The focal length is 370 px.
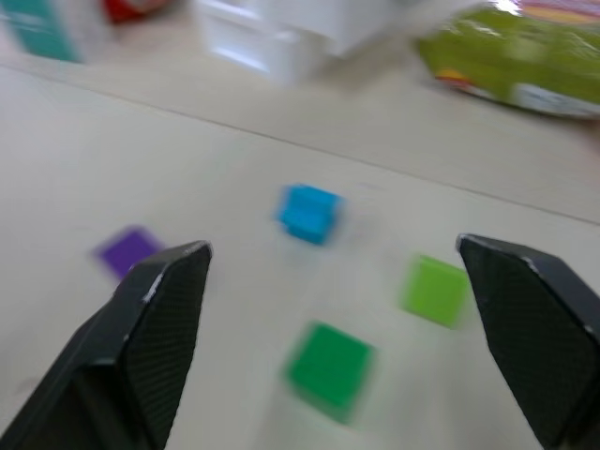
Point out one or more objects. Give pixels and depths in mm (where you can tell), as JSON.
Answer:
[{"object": "dark green plastic cube", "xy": [328, 366], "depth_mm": 148}, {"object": "lime green cube", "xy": [437, 291]}]

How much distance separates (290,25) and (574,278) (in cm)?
32.1

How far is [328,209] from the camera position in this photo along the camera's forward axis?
0.20 metres

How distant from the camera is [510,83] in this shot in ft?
0.96

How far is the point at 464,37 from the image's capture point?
0.988 ft

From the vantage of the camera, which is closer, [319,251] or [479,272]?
[479,272]

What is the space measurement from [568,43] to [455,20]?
88 mm

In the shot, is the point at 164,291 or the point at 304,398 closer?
the point at 164,291

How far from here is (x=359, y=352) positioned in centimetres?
15.0

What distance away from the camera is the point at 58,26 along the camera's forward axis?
36.7cm

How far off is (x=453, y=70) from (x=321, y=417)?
295 millimetres

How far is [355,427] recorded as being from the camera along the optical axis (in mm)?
152

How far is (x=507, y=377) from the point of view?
7.9 centimetres

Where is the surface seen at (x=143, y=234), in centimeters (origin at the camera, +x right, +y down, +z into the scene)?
(-9.2, 0.7, 21.5)

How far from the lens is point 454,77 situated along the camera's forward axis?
31.7 centimetres

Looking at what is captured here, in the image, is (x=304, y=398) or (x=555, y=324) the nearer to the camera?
(x=555, y=324)

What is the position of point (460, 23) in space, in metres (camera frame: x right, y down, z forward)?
(0.135, -0.166, 0.304)

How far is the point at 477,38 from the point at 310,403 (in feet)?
0.99
